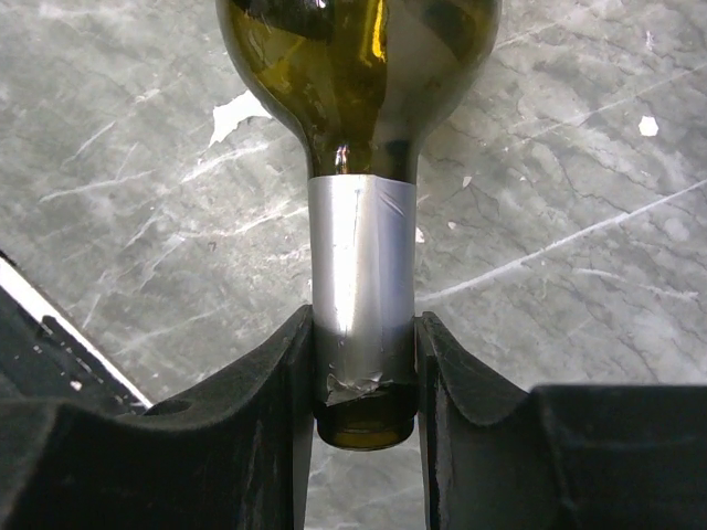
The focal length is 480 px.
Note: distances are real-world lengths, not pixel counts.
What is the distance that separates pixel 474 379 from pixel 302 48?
0.084m

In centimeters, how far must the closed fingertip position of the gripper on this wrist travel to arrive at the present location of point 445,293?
5.1

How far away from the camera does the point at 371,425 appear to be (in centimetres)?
12.4

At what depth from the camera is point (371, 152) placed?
0.387 feet

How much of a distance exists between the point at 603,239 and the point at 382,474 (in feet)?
0.435

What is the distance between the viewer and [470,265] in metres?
0.185

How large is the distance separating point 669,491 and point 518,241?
0.160 metres

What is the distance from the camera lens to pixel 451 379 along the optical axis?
0.089 meters

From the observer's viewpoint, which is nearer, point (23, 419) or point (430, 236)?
point (23, 419)

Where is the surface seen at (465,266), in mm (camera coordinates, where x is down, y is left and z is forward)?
(1, -44, 186)

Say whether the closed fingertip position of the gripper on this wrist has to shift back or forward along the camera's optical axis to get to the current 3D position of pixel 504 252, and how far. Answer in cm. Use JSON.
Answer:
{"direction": "forward", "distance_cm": 3.3}

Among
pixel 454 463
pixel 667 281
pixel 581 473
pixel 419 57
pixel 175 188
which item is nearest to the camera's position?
pixel 581 473

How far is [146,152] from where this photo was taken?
0.203 m

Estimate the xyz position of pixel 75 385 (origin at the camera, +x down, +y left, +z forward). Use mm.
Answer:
(55, 125, 225)

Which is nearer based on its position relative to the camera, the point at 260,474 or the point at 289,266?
the point at 260,474

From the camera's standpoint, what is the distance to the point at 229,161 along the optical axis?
0.647 feet

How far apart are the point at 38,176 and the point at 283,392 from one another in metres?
0.179

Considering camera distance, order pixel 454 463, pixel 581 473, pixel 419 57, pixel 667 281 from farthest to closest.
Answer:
pixel 667 281
pixel 419 57
pixel 454 463
pixel 581 473

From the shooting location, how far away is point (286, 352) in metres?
0.107

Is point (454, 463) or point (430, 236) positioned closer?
point (454, 463)

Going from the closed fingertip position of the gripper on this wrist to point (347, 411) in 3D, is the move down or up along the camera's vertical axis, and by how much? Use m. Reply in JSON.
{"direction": "down", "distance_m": 0.020}

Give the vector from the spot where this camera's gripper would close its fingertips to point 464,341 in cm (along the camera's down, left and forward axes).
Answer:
(1.3, -3.9, 4.1)

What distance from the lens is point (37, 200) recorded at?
21.5 centimetres

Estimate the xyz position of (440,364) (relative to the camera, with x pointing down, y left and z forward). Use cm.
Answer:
(2.0, -1.8, 9.6)

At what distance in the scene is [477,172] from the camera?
0.180m

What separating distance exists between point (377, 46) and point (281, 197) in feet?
0.311

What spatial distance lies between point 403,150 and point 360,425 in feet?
0.234
